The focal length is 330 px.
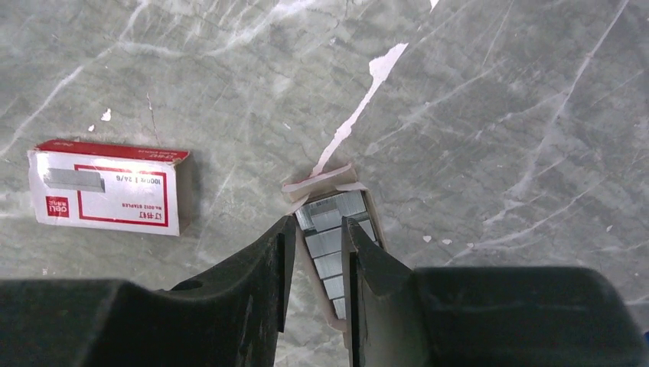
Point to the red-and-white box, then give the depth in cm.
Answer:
(107, 188), 15.4 cm

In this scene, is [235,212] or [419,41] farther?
[235,212]

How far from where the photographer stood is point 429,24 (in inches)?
5.96

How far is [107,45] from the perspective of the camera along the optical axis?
153 millimetres

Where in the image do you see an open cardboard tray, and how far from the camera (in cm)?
(321, 182), 16.6 cm

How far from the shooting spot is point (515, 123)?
0.534 feet

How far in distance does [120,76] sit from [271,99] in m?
0.07

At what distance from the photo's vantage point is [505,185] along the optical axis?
0.17 metres

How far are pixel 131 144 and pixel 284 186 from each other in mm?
79

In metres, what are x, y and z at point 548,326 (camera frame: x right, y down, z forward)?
(0.020, 0.014, 0.031)

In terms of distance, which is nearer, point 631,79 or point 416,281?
point 416,281

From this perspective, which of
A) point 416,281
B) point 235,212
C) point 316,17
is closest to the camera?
point 416,281

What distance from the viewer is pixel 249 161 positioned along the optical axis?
0.17 metres

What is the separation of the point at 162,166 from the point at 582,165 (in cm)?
20.7

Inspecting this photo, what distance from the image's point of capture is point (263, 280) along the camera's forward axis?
0.08m

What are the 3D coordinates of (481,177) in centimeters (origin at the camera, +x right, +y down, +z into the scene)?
(7.7, -0.3, 16.9)

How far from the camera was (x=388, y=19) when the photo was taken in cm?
15.1

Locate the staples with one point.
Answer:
(331, 243)

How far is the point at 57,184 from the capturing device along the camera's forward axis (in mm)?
154

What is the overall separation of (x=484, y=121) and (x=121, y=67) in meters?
0.18
